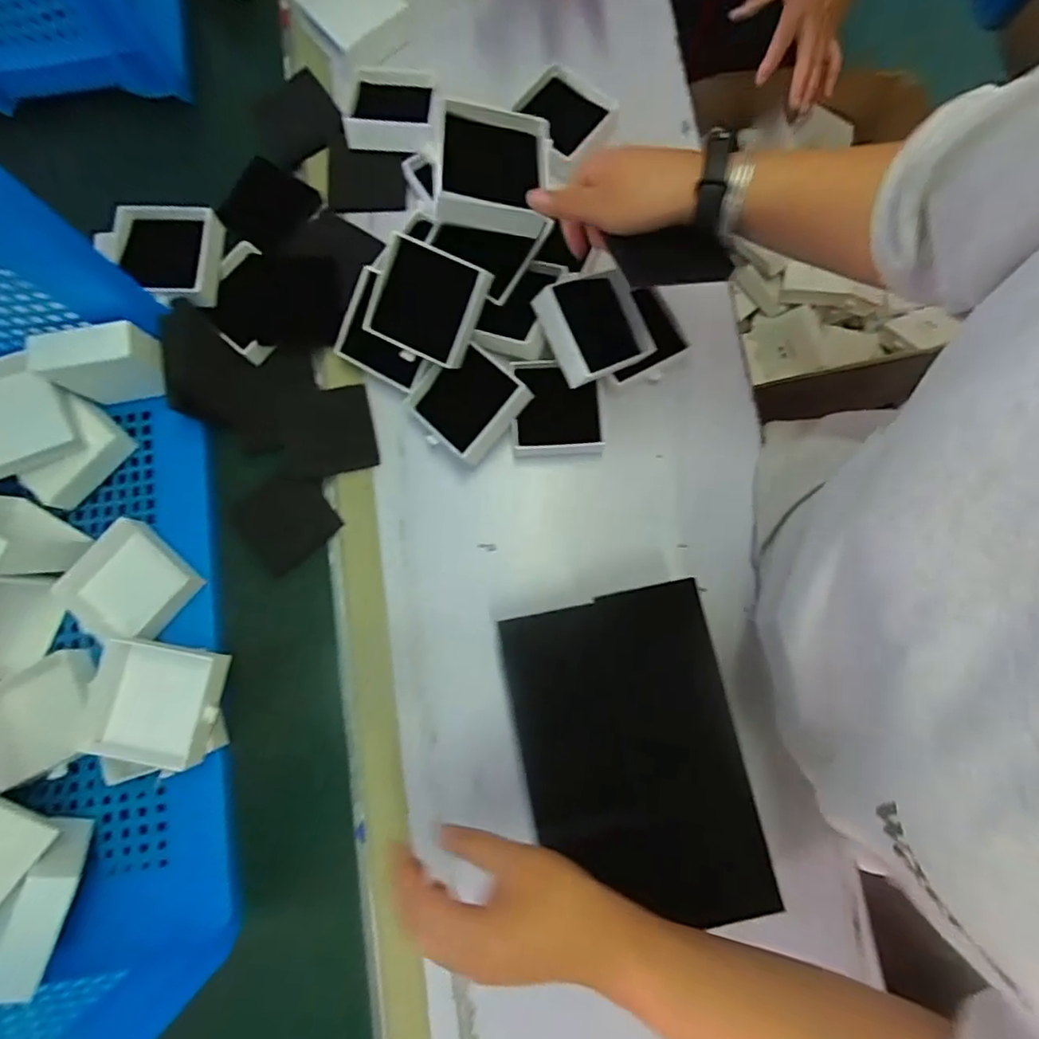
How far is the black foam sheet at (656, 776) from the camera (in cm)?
43.8
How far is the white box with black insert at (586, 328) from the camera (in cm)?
52.7
